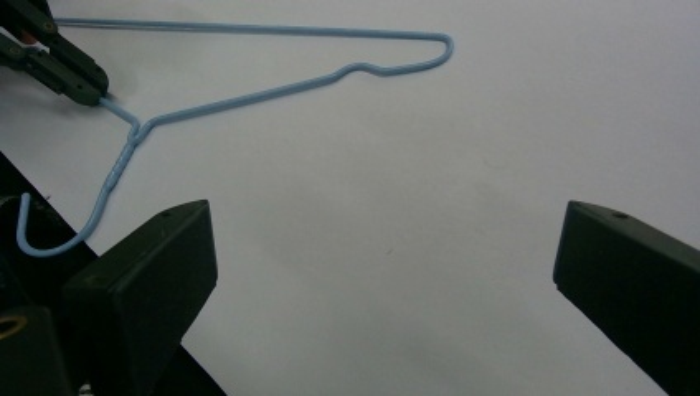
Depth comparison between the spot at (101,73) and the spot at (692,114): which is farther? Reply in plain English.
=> Of the spot at (101,73) and the spot at (692,114), the more remote from the camera is the spot at (101,73).
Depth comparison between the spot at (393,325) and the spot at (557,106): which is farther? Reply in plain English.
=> Of the spot at (393,325) and the spot at (557,106), the more remote from the camera is the spot at (557,106).
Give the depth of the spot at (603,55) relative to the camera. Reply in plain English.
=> Along the camera's viewing axis, the spot at (603,55) is 9.4 inches out.
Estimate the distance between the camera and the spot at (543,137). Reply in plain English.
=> The camera sees the spot at (543,137) at a depth of 8.4 inches.
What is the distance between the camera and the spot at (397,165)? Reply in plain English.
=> From the lens, the spot at (397,165) is about 8.3 inches away.
